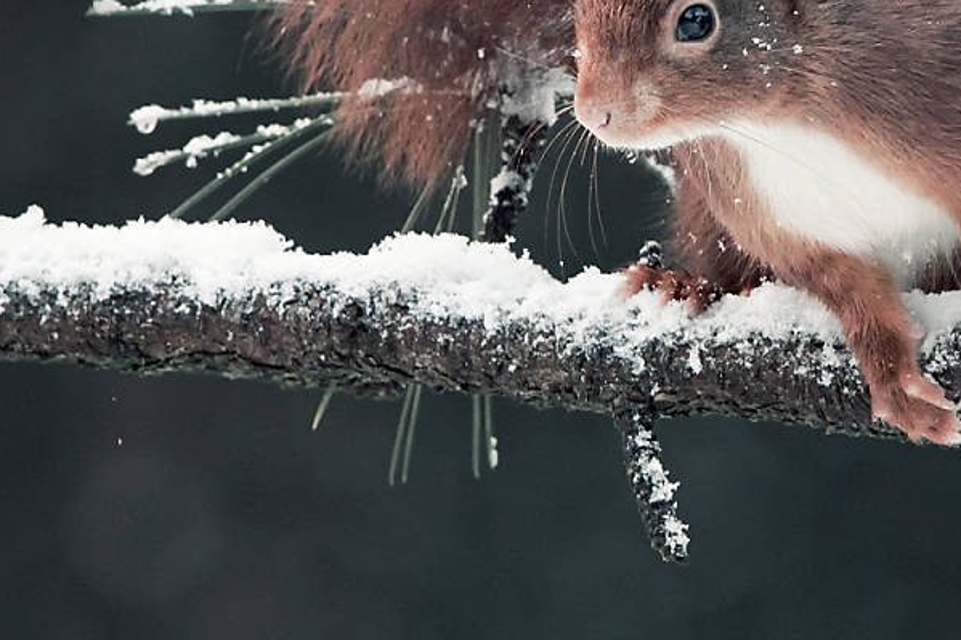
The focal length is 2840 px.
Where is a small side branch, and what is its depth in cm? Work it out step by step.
Pixel: (652, 485)
Edges: (629, 408), (676, 562)
Apparent size = √((676 - 629)² + (562 - 408)²) = 161 px
Physical size ≈ 3.1 cm
Distance = focal length · physical size / apparent size = 2840 · 3.1 / 161 = 54.7 cm
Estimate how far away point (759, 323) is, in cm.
54.4
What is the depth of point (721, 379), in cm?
53.9
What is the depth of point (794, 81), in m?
0.51
